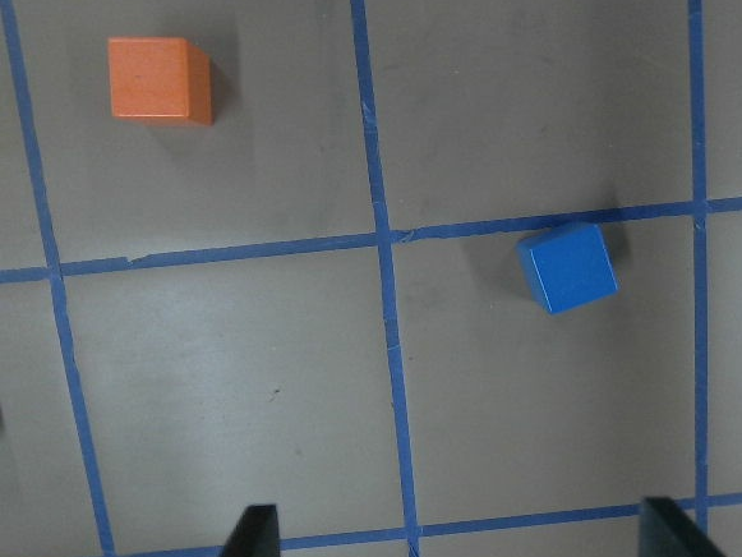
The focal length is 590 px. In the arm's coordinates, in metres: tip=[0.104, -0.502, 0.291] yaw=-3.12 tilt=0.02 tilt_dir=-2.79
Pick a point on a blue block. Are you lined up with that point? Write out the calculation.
Blue block: at (566, 261)
Going straight down, the gripper lands at: (419, 336)
Offset right in the picture ≈ 0.097 m
Offset up in the picture ≈ 0.057 m
Picture right, in the arm's axes = (cos(yaw), sin(yaw)) = (cos(-3.12), sin(-3.12)) = (-1.000, -0.022)
Picture up, in the arm's axes = (-sin(yaw), cos(yaw)) = (0.022, -1.000)
Move = offset right × picture right + offset up × picture up = 0.097 × (-1.000, -0.022) + 0.057 × (0.022, -1.000) = (-0.096, -0.059) m
Target = tip + move = (0.104, -0.502) + (-0.096, -0.059) = (0.008, -0.561) m
Length of the move = √((-0.096)² + (-0.059)²) = 0.113 m
Lined up (within 0.02 m)? 0.113 ≥ 0.02, so no
